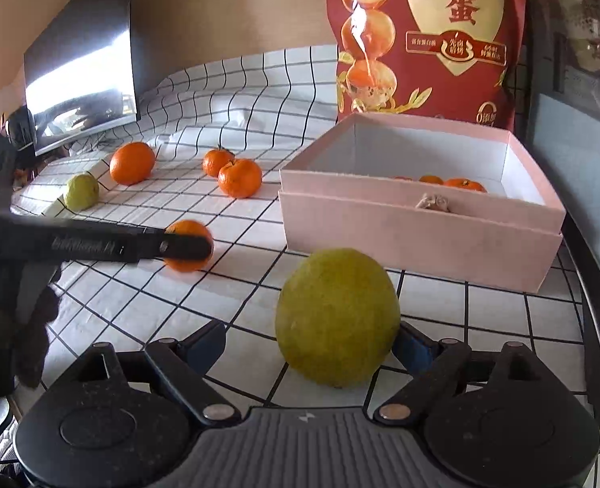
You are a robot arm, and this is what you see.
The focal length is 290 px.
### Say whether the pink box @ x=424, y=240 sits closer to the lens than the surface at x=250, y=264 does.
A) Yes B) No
A) Yes

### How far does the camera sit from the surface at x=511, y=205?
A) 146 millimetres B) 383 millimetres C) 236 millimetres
A) 146 millimetres

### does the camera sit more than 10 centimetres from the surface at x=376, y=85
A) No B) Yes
B) Yes

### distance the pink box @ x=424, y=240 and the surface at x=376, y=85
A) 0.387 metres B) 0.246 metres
B) 0.246 metres

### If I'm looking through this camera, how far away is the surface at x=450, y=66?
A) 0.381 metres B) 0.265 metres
B) 0.265 metres

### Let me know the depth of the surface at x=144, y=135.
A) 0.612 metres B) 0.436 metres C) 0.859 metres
A) 0.612 metres

